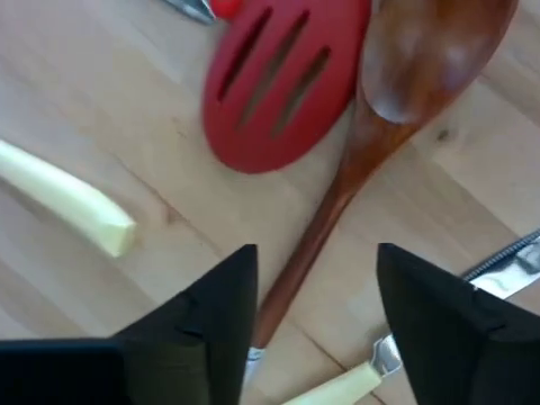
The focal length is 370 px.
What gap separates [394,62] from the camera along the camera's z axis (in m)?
0.112

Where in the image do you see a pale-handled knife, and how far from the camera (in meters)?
[35,181], 0.177 meters

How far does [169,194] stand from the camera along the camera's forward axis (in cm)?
16.7

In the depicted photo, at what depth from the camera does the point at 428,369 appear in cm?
7.7

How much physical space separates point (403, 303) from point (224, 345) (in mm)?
45

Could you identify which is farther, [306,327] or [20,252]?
[20,252]

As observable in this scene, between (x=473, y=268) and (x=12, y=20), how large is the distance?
0.729 ft

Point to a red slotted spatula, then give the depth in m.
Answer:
(282,83), 0.138 m

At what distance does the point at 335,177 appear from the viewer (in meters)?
0.146

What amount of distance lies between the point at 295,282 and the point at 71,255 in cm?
11.5

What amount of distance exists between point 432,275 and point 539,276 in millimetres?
87

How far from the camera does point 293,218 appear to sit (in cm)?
15.5

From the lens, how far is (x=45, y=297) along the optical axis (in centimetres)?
20.0

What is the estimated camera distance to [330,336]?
16.4 centimetres

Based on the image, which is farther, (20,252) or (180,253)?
(20,252)

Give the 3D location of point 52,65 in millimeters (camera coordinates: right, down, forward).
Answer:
(-96, -61, 166)

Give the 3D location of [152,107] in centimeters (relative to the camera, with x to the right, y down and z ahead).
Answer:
(-5.0, -4.1, 15.9)

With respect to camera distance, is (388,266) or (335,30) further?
(335,30)

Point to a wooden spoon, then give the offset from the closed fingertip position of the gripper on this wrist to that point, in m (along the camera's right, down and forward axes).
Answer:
[383,125], offset (0.023, -0.045, 0.016)

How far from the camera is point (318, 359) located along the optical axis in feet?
0.551
